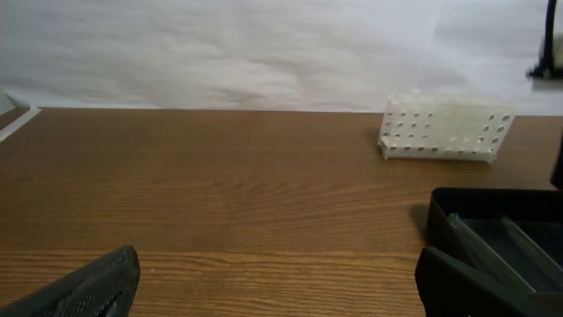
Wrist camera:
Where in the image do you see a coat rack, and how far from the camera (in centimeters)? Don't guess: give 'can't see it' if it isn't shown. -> can't see it
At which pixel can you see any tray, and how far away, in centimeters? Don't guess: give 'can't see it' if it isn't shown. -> (493, 231), 32.8cm
